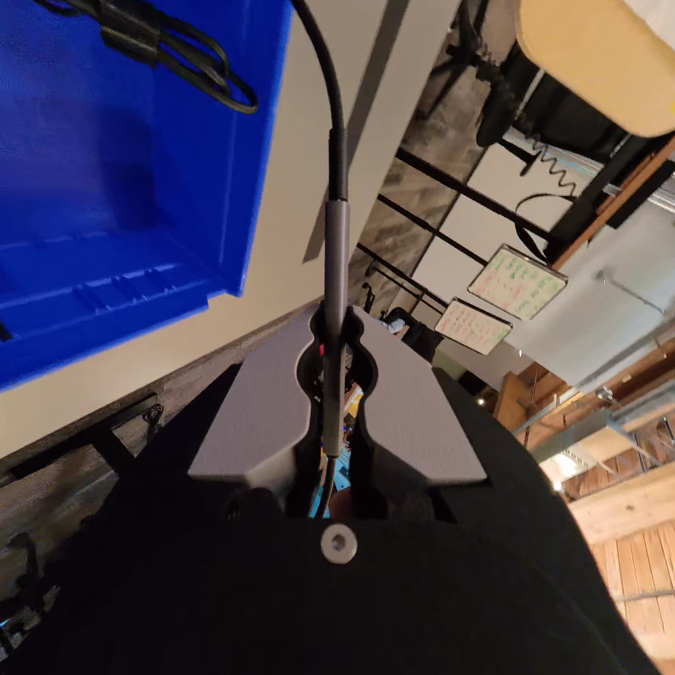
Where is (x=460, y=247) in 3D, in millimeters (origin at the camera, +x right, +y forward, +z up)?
(648, 1572, 467)

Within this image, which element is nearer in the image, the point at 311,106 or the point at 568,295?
the point at 311,106

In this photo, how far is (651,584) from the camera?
95.33 inches

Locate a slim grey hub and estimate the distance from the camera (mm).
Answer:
(336, 259), 111 mm

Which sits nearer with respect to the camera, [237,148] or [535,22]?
[237,148]

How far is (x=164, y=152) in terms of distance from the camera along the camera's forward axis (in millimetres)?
230

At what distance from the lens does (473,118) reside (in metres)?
2.86

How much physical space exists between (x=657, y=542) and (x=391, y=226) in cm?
368.6

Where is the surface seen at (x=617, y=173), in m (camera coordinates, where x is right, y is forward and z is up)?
(1.149, 1.229, 0.670)

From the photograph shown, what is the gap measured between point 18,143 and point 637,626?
3.98 metres

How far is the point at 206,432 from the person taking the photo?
73 mm

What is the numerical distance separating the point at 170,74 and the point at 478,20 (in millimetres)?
2140

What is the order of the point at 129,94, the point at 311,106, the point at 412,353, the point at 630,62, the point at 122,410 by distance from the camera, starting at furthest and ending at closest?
the point at 122,410
the point at 311,106
the point at 630,62
the point at 129,94
the point at 412,353

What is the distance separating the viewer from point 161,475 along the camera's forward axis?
0.06m

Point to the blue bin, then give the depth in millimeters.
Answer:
[96,213], 229 millimeters

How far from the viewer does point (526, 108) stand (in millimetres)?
1696

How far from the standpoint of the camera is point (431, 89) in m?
1.86

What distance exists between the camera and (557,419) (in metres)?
4.22

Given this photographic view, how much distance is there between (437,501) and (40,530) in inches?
89.84
